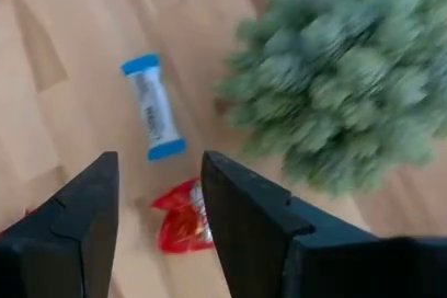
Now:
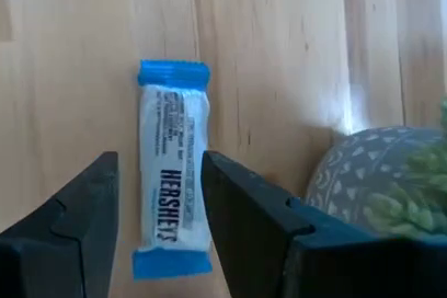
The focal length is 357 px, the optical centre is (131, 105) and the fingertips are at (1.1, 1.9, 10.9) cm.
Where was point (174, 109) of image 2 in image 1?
[142, 80]
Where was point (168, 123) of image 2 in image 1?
[142, 87]
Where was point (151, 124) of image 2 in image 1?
[136, 91]
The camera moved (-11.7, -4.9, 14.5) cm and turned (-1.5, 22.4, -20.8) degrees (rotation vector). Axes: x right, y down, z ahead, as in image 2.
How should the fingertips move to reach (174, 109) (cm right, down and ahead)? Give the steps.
In image 1: (142, 80)
Lens distortion: small
With the camera's turn undone = (142, 80) rotated by (1.5, -22.4, 20.8) degrees = (11, 48)
Disparity in x = 11 - 174 = -163 px
Pixels from centre = 11 - 131 = -120 px
Depth = (focal length × move right - pixels from centre × move ahead) / disparity = (357 × (-11.7) - (-120) × 14.5) / (-163) = (-4176.9 - (-1740)) / (-163) = -2436.9 / (-163) = 15.0 cm
Right of the camera = (x - centre x) × depth / focal length = (174 - 131) × 15.0 / 357 = 1.8 cm
Down from the camera = (y - centre y) × depth / focal length = (109 - 105) × 15.0 / 357 = 0.2 cm
From the fingertips = (right, down, depth) - fingertips = (1.8, 0.2, 15.0) - (1.1, 1.9, 10.9) = (0.7, -1.7, 4.1) cm
Would the fingertips close on that exact spot? no
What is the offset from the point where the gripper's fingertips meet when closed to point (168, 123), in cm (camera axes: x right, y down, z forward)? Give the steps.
In image 1: (142, 87)
Lens distortion: small
With the camera's turn undone = (142, 87) rotated by (1.5, -22.4, 20.8) degrees = (8, 55)
Disparity in x = 8 - 168 = -160 px
Pixels from centre = 8 - 131 = -123 px
Depth = (focal length × move right - pixels from centre × move ahead) / disparity = (357 × (-11.7) - (-123) × 14.5) / (-160) = (-4176.9 - (-1783.5)) / (-160) = -2393.4 / (-160) = 15.0 cm
Right of the camera = (x - centre x) × depth / focal length = (168 - 131) × 15.0 / 357 = 1.6 cm
Down from the camera = (y - centre y) × depth / focal length = (123 - 105) × 15.0 / 357 = 0.8 cm
From the fingertips = (right, down, depth) - fingertips = (1.6, 0.8, 15.0) - (1.1, 1.9, 10.9) = (0.5, -1.1, 4.1) cm
Would the fingertips close on that exact spot? no
